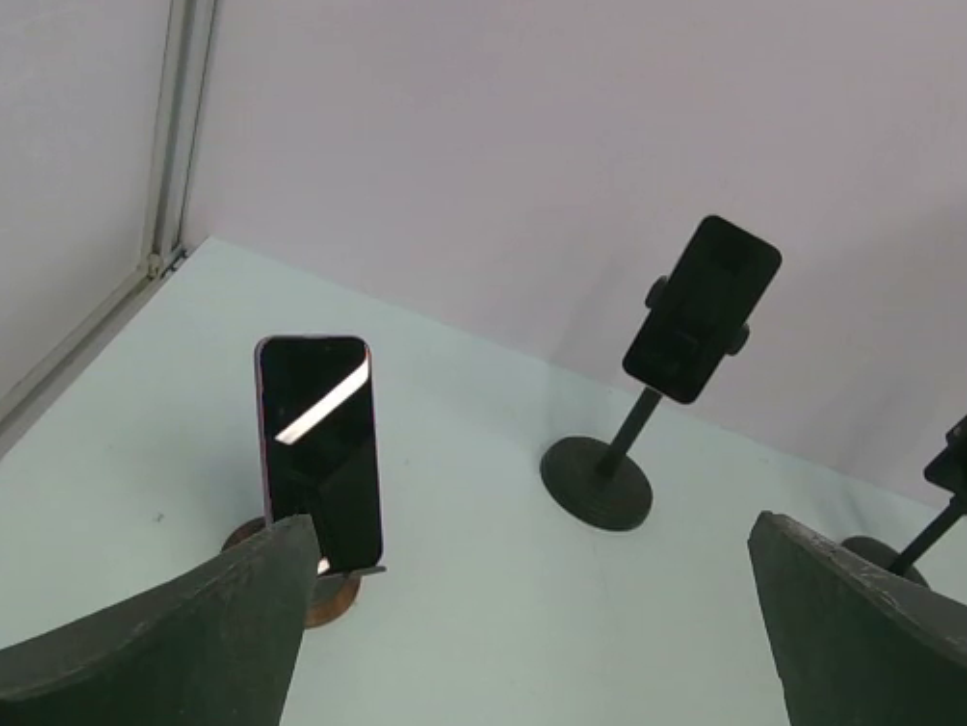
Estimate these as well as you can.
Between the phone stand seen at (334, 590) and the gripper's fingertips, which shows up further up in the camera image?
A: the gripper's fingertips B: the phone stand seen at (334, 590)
A
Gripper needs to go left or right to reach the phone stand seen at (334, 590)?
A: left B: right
A
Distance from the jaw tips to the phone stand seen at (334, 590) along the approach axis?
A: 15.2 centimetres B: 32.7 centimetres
A
